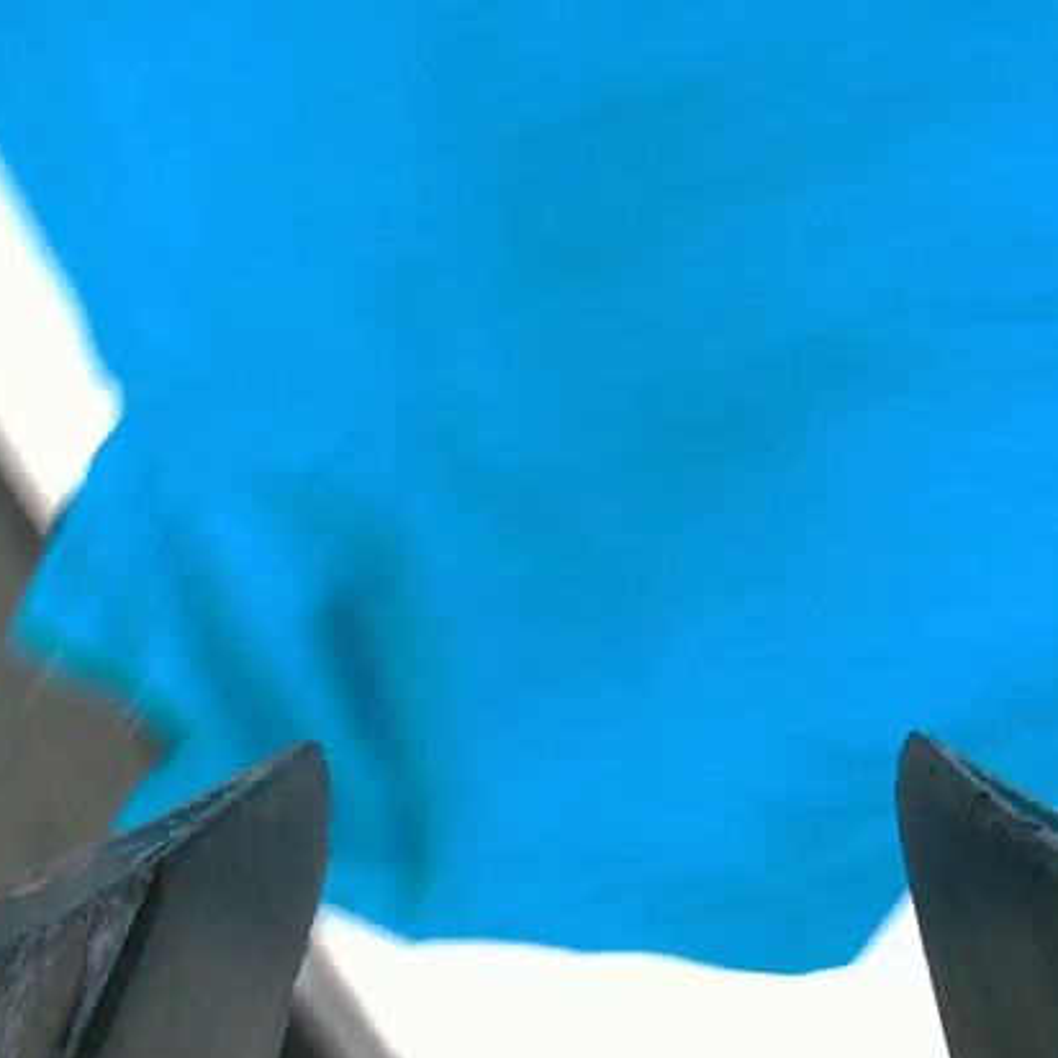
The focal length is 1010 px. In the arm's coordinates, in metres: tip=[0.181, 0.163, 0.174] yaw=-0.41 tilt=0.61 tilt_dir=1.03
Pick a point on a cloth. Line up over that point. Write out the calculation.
Cloth: pixel (661, 404)
Spot straight below the gripper: (574, 548)
Gap right in the picture ≈ 0.025 m
Gap up in the picture ≈ 0.043 m
Picture right, in the arm's axes = (cos(yaw), sin(yaw)) = (cos(-0.41), sin(-0.41)) = (0.917, -0.399)
Picture up, in the arm's axes = (-sin(yaw), cos(yaw)) = (0.399, 0.917)
Move = gap right * picture right + gap up * picture up = 0.025 * (0.917, -0.399) + 0.043 * (0.399, 0.917) = (0.040, 0.029) m
Target = tip + move = (0.181, 0.163) + (0.040, 0.029) = (0.221, 0.192) m
Length of the move = sqrt(0.040^2 + 0.029^2) = 0.049 m
Lined up to begin with (within 0.02 m)? 0.049 >= 0.02, so no
